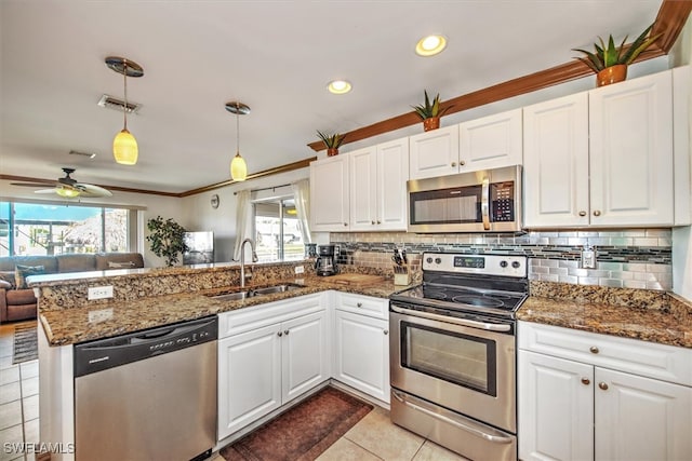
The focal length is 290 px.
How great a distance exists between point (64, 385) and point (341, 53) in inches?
84.4

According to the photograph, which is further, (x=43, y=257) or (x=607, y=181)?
(x=43, y=257)

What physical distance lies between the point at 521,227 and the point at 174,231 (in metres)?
6.67

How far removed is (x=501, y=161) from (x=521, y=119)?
276 millimetres

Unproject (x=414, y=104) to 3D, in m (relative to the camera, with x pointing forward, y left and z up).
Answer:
(2.43, -0.58, 1.06)

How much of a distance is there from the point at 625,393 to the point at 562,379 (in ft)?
0.76

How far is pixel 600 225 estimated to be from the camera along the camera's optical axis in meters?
1.61

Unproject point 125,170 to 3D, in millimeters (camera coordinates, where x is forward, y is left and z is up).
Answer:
(4867, 3699, 1018)

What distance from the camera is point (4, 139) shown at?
3.22 metres

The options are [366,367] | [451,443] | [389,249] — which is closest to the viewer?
[451,443]

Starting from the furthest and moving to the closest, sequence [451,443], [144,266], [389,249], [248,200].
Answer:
[144,266], [248,200], [389,249], [451,443]

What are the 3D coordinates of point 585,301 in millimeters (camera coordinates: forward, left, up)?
(1817, -1504, -448)

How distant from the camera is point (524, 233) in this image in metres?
2.08

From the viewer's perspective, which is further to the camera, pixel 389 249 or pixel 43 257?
pixel 43 257

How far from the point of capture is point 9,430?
1977 mm

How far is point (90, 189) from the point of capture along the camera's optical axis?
4191mm

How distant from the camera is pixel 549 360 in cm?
150

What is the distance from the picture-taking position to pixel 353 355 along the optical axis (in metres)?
2.33

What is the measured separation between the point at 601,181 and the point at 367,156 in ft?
5.41

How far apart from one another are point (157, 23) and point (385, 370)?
2.52 metres

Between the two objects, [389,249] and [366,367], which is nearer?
[366,367]

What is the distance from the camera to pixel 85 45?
165cm

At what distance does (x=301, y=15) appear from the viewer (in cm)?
143
